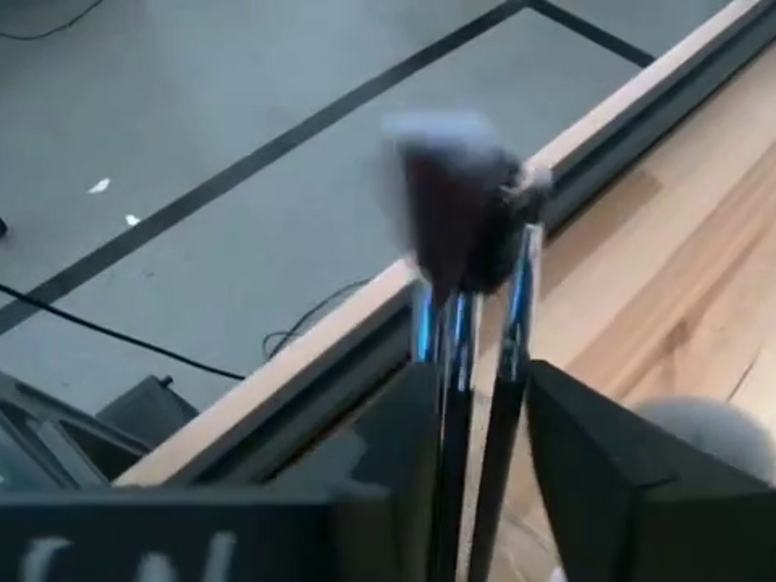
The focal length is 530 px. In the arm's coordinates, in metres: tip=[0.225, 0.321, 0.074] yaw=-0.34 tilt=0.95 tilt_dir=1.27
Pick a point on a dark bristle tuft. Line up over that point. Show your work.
Dark bristle tuft: at (453, 204)
Spot straight below the gripper: (484, 386)
Offset right in the picture: about -0.004 m
Offset up in the picture: about 0.015 m
Picture right, in the arm's axes = (cos(yaw), sin(yaw)) = (cos(-0.34), sin(-0.34)) = (0.943, -0.333)
Picture up, in the arm's axes = (-sin(yaw), cos(yaw)) = (0.333, 0.943)
Move = offset right * picture right + offset up * picture up = -0.004 * (0.943, -0.333) + 0.015 * (0.333, 0.943) = (0.001, 0.015) m
New position = tip + move = (0.225, 0.321) + (0.001, 0.015) = (0.226, 0.336) m
Length of the move = sqrt(0.001^2 + 0.015^2) = 0.015 m
Already lined up (within 0.02 m)? 0.015 < 0.02, so yes
